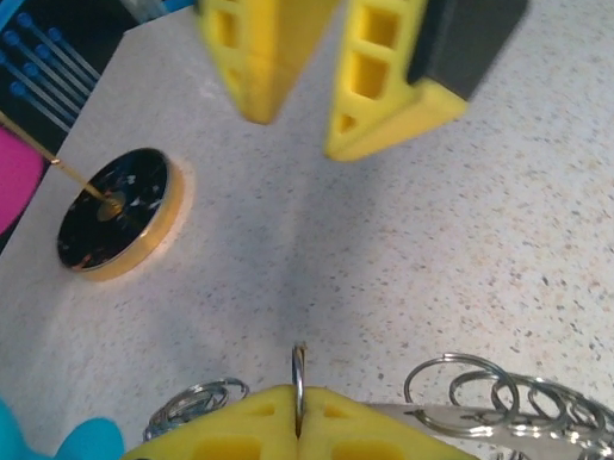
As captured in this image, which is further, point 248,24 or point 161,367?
point 161,367

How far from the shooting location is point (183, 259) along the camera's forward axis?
414mm

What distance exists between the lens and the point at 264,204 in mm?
407

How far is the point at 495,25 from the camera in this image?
0.117 m

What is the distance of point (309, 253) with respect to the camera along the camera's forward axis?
0.356 meters

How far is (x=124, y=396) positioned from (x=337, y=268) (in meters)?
0.199

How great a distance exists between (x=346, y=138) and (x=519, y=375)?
0.615ft

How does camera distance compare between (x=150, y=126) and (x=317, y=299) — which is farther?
(x=150, y=126)

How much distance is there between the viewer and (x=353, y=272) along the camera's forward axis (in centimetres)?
32.9

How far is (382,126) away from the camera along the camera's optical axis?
118 mm

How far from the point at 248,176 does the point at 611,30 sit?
30.4cm

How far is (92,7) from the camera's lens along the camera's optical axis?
0.720m

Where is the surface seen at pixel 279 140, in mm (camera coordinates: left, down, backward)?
(26, -85, -444)

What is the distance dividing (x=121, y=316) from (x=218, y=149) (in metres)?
0.191

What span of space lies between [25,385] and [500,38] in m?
0.473

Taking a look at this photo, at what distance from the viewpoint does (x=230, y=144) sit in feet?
1.557

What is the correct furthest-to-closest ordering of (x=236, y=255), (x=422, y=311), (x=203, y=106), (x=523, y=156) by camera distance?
(x=203, y=106) → (x=236, y=255) → (x=523, y=156) → (x=422, y=311)

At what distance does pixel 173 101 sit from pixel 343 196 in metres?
0.314

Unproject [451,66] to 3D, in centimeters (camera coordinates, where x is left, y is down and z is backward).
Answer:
(-3.3, -3.8, -10.8)

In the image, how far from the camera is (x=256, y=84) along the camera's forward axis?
0.146 meters

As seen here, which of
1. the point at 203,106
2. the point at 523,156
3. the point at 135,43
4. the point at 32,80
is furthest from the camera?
the point at 135,43

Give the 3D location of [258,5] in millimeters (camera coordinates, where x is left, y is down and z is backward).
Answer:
(14, -64, -133)

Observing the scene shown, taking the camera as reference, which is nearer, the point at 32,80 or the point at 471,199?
the point at 471,199
